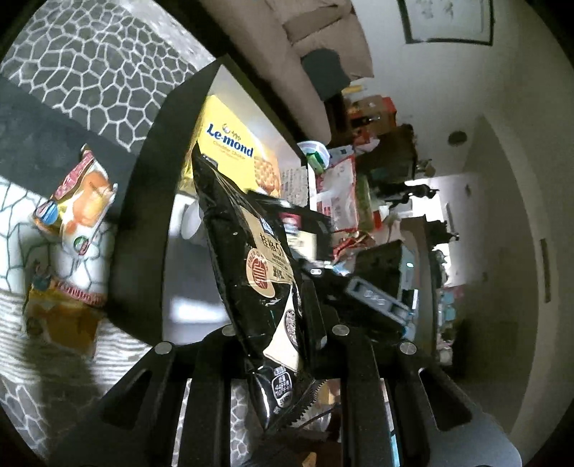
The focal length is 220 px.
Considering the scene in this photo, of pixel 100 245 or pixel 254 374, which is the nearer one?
pixel 254 374

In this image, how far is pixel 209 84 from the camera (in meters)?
0.19

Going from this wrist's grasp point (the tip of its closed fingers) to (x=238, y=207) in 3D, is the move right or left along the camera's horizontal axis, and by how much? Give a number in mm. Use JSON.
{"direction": "left", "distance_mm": 19}

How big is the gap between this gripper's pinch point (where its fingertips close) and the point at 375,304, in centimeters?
8.9

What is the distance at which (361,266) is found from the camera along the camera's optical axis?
277 mm

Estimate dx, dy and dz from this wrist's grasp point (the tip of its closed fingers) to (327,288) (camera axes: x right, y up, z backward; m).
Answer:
(0.037, -0.014, -0.058)

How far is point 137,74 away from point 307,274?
0.35 m

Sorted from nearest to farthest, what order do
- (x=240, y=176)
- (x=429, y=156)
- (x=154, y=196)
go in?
(x=154, y=196), (x=240, y=176), (x=429, y=156)

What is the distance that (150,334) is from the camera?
0.12 meters

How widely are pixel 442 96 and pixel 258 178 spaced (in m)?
2.41

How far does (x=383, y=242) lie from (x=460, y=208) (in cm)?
271.9

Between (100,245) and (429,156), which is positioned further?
(429,156)

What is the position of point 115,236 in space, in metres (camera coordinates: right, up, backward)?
(-0.184, -0.004, -0.189)

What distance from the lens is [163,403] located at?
0.04m

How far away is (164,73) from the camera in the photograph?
249 millimetres

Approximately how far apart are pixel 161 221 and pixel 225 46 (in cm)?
89.1

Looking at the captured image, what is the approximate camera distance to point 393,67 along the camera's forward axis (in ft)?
4.50

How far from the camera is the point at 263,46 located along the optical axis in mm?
687

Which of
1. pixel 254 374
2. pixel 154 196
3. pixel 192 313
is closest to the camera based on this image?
pixel 254 374

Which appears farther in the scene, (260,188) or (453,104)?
(453,104)

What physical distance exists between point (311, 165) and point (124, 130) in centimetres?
45.3

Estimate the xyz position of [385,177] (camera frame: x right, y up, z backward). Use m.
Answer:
(1.245, 0.682, -2.494)

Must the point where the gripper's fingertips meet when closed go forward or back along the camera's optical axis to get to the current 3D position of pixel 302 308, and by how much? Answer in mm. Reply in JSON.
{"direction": "back", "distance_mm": 34}

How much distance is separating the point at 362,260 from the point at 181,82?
15.96 inches

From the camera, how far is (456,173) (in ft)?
9.18

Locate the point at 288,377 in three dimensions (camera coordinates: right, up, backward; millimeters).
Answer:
(1, -52, -68)

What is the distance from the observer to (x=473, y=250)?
2.53 m
